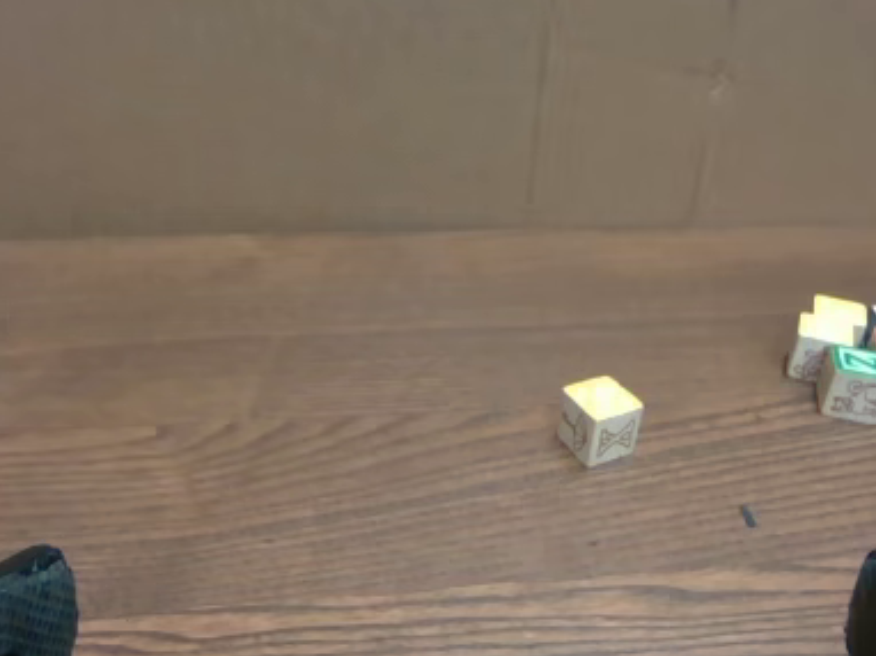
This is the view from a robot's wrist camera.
Query: From where this photo was taken, how far away is the block at <599, 425>?
Result: around 35.6 cm
Query: Sideways adjustment for the block at <599, 425>?
Result: 7.0 cm to the right
